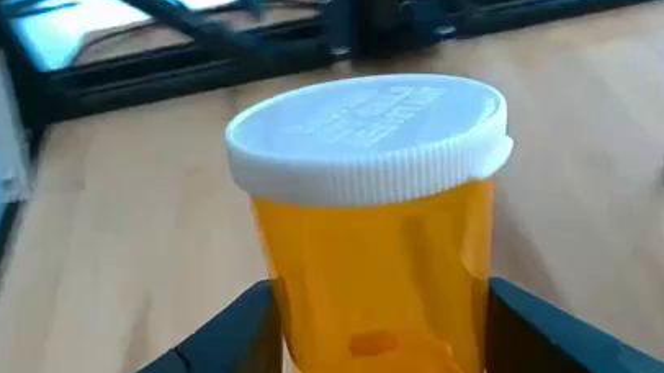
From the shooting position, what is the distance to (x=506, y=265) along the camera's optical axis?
1.170 feet

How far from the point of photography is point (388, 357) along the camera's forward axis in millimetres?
87

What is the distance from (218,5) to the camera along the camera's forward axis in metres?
0.662

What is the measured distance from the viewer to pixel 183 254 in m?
0.401

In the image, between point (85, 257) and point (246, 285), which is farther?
point (85, 257)

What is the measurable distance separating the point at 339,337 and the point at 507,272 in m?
0.293

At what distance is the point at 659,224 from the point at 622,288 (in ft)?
0.210

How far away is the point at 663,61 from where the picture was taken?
483 millimetres

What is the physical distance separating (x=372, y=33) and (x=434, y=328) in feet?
1.571

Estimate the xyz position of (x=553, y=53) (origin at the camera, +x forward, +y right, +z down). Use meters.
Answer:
(0.513, 0.213, -0.128)

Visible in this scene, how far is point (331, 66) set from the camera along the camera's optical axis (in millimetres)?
542

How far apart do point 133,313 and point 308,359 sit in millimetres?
315

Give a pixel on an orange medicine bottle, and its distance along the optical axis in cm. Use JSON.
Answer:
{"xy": [373, 344], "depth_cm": 8.6}

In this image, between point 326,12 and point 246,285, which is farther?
point 326,12

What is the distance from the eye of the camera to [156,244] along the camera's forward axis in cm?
41.1

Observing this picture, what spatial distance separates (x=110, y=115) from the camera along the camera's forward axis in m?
0.538

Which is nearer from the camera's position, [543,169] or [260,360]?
[260,360]

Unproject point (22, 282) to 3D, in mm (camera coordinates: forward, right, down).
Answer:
(402, -237, 74)
